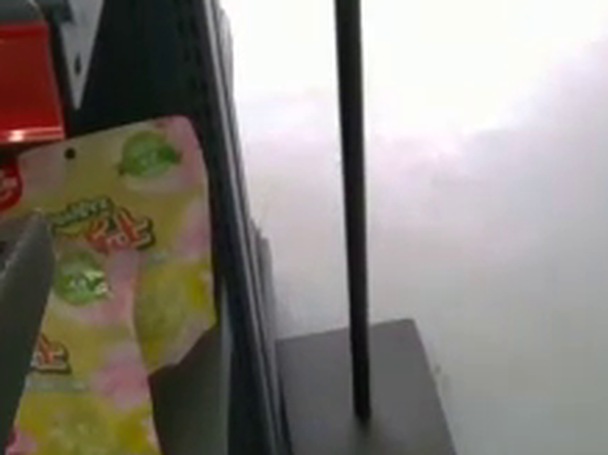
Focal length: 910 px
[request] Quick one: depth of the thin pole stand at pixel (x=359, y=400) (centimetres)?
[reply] The depth is 119.6 cm.
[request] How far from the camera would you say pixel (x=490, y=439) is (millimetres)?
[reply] Pixel (x=490, y=439) sits about 1257 mm away.
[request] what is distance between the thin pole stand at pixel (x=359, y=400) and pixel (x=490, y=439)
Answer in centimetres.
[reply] It comes to 20.7 cm.
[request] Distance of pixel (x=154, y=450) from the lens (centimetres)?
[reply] It's about 63.5 cm away.
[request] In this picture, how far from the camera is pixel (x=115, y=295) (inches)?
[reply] About 21.7 in from the camera.
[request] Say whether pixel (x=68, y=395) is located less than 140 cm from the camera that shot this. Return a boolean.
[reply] True
